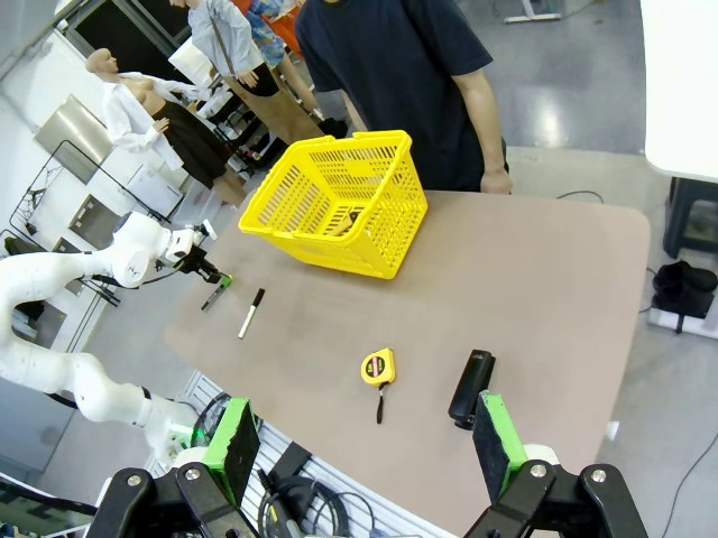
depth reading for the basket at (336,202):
97.8cm
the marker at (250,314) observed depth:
100.2cm
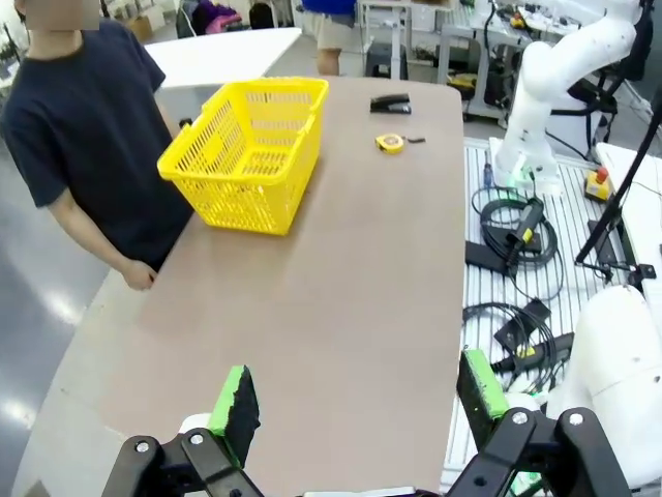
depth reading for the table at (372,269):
69.3cm
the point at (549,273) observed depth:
84.9cm
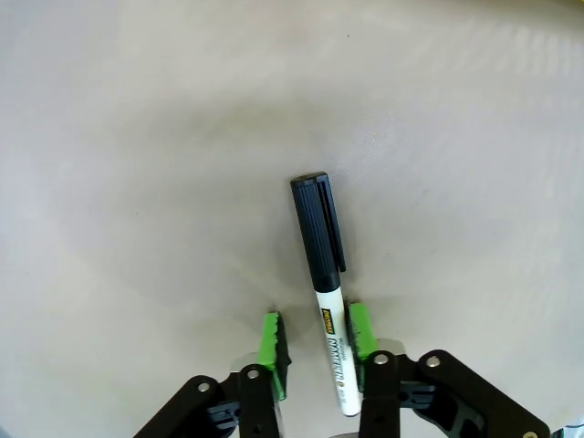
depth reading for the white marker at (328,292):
14.6cm
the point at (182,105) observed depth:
13.2cm
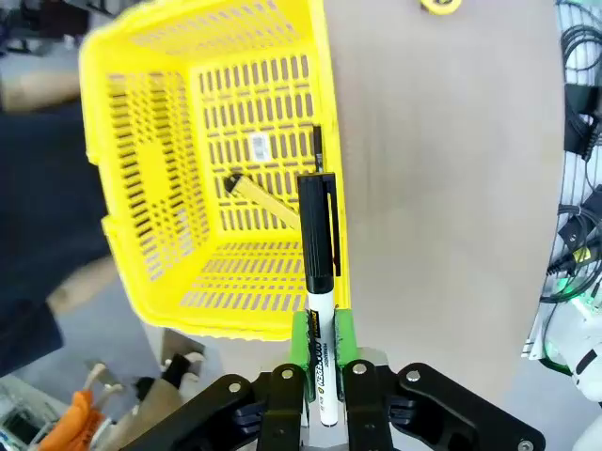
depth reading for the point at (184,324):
38.0cm
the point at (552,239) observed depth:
44.7cm
